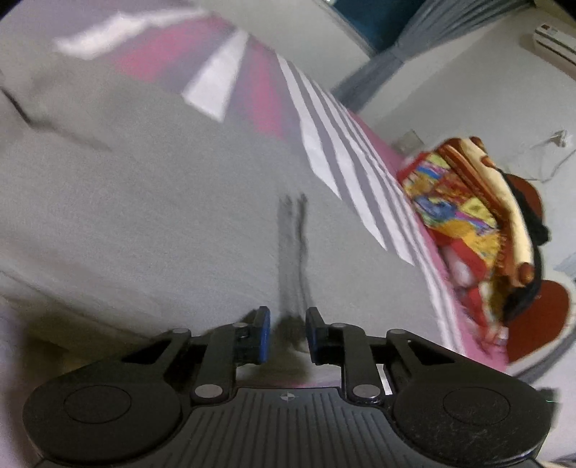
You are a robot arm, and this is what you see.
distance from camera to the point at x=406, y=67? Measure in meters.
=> 1.642
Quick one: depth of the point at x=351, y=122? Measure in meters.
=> 0.862
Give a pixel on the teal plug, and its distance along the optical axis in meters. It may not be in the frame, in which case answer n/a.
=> n/a
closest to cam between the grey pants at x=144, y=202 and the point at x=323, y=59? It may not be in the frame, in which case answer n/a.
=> grey pants at x=144, y=202
